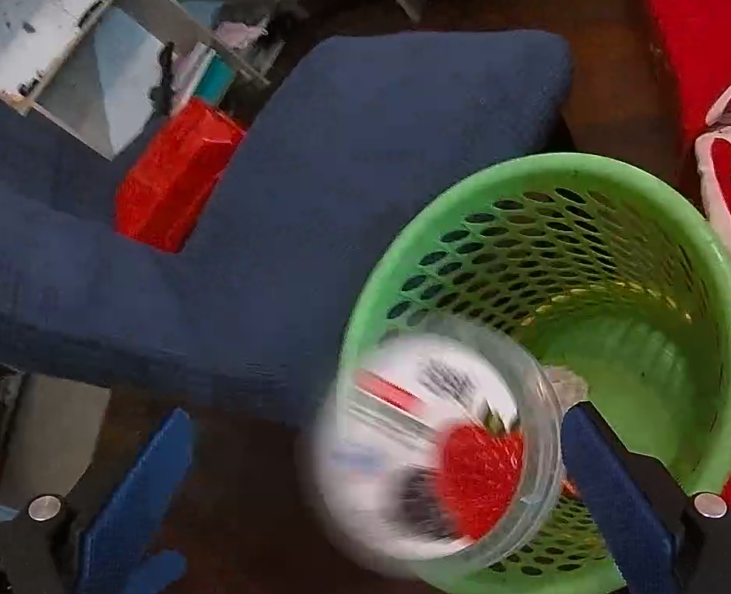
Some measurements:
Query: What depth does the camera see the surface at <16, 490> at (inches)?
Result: ~77.2 in
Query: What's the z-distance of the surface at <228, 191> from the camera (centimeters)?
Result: ~59.0 cm
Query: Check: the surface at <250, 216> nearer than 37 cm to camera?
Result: No
